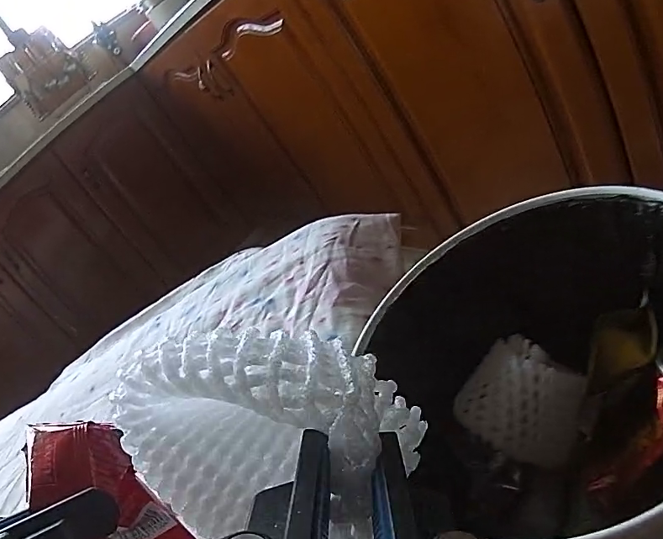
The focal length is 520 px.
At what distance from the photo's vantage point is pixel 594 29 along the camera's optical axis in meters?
0.49

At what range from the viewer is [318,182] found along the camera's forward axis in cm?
122.4

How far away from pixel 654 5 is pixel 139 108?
1.44 meters

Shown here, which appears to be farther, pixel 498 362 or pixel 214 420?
pixel 498 362

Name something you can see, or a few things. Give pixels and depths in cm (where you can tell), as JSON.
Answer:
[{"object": "banana peel", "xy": [623, 340], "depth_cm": 22.7}, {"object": "white foam fruit net", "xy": [240, 407]}]

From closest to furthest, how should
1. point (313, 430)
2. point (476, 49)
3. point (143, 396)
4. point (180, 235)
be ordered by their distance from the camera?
1. point (313, 430)
2. point (143, 396)
3. point (476, 49)
4. point (180, 235)

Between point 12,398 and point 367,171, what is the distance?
1269 millimetres

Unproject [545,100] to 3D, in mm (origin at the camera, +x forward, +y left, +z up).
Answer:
(615, -278, 226)

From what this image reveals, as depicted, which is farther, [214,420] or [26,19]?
[26,19]

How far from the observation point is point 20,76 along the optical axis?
1.53 metres

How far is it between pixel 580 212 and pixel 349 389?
0.623 ft

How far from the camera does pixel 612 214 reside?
0.800ft

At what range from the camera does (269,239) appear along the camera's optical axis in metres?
1.66

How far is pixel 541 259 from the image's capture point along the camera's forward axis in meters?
0.28

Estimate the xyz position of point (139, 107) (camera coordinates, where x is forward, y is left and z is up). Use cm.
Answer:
(148.7, 59.8, 51.3)

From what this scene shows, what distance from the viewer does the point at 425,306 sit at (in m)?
0.28

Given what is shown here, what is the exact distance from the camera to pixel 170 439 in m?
0.14

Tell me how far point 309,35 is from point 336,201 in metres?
0.47
